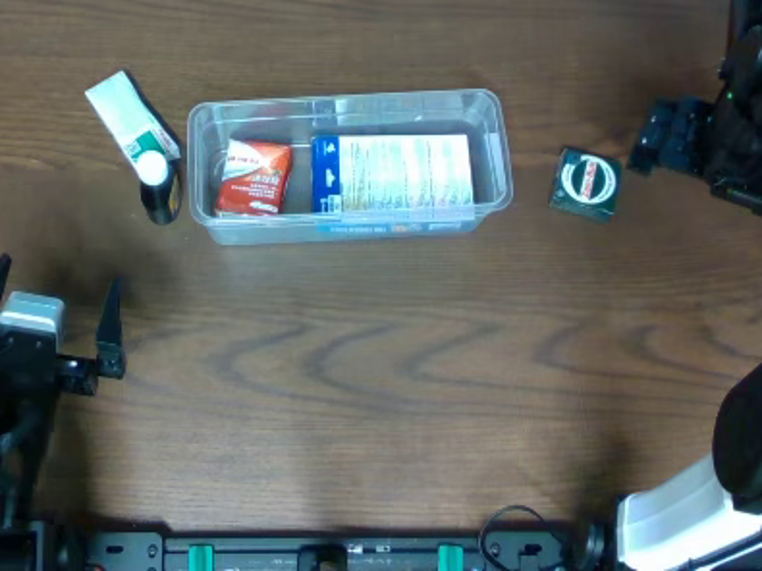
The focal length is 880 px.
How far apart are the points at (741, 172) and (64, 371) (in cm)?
55.3
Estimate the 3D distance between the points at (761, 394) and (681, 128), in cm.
31.8
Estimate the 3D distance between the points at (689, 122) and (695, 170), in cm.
4.3
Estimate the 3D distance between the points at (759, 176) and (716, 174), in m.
0.034
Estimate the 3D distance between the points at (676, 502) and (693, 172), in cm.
26.9
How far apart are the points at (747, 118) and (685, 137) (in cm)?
10.8
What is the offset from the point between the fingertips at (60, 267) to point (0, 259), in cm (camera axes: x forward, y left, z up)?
-1.4, 4.7, 0.7
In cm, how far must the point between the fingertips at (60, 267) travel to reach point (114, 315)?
7.4
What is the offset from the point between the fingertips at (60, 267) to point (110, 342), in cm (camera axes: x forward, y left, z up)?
-5.6, -5.3, -5.7
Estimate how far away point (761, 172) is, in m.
0.709
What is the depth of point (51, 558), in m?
0.664
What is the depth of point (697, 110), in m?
0.734
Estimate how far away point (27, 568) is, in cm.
62.4
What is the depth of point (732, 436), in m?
0.499
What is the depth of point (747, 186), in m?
0.708
